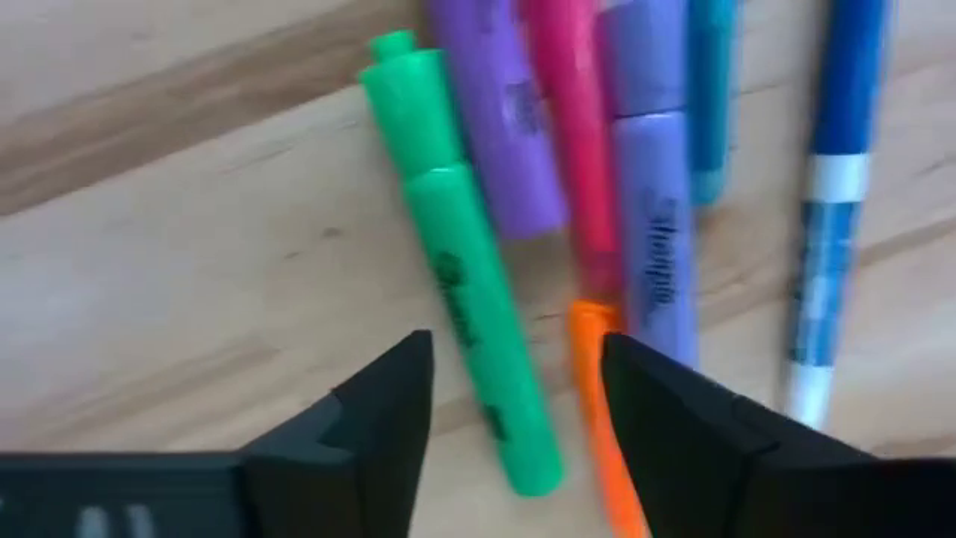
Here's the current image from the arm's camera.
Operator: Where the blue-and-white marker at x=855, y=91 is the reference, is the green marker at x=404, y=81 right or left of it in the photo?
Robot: left
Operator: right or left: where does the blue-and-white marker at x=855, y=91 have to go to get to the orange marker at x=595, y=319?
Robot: left
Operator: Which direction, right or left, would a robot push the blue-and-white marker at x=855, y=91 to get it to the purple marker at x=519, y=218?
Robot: left
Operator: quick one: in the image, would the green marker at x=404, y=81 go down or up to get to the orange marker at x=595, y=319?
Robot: down
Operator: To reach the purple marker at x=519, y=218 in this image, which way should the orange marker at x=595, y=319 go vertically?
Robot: up
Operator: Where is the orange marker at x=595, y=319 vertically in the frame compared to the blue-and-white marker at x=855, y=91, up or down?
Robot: down
